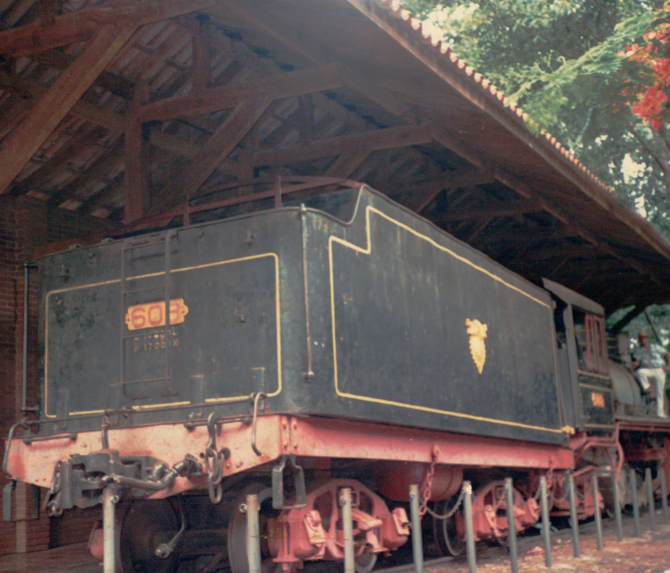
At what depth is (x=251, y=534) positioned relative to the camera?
179 inches

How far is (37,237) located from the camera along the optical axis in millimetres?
9531

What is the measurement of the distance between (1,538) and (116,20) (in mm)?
5629

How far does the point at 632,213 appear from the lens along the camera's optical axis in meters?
10.5

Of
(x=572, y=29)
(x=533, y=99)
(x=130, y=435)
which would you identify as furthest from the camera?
(x=572, y=29)

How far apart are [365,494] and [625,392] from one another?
7.69m

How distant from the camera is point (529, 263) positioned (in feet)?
44.9

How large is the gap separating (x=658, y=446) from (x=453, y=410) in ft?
25.6

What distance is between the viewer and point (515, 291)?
878cm

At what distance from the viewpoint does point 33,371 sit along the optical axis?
9.33 m

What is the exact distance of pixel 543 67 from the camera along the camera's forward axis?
747 inches

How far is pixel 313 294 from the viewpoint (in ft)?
17.2

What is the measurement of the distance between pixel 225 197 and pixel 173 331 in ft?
14.9

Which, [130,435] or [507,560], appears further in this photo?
[507,560]

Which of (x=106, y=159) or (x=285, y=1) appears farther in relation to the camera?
(x=106, y=159)

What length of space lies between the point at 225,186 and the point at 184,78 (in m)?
2.38

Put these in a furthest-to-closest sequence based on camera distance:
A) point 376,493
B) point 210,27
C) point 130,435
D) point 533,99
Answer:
1. point 533,99
2. point 210,27
3. point 376,493
4. point 130,435

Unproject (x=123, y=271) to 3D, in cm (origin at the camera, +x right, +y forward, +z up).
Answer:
(-145, 589, 10)

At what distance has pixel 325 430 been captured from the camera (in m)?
5.27

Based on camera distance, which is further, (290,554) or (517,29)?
(517,29)

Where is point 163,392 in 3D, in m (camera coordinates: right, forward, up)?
(-1.12, 5.60, -0.69)

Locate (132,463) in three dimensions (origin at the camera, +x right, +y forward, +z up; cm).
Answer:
(-124, 524, -108)

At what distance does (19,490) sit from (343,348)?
535 centimetres
